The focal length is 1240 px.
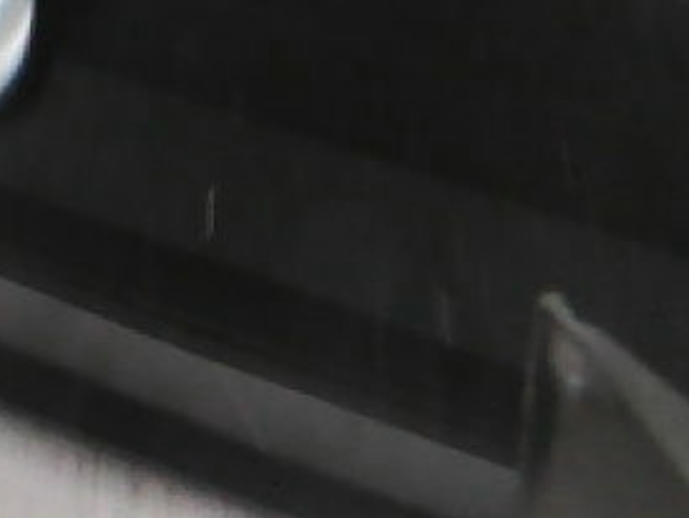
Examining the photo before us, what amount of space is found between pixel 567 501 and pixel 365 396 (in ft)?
0.496

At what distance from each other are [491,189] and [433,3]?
4.6 centimetres

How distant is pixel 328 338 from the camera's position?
26.2cm

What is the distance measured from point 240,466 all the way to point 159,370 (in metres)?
0.025

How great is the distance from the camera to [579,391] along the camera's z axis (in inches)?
4.06

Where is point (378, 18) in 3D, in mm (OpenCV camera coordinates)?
(8, -55, 281)

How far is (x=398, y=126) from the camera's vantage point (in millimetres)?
274

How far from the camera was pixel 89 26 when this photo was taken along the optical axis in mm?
281

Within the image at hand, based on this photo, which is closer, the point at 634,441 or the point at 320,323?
the point at 634,441

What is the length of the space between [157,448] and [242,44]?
3.60 inches

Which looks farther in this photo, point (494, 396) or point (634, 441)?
point (494, 396)

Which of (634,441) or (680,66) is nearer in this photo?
(634,441)

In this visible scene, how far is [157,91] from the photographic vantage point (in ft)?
0.909

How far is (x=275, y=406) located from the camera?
25.9 centimetres

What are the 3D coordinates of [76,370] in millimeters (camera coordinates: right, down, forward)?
(-56, 24, 262)

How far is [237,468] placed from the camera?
0.842ft

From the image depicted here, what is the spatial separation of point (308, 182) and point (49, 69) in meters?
0.066

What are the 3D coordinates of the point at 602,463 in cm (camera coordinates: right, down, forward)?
(1.9, 1.5, 10.0)

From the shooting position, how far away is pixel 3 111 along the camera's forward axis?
0.275 metres

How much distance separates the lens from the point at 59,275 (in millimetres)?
267
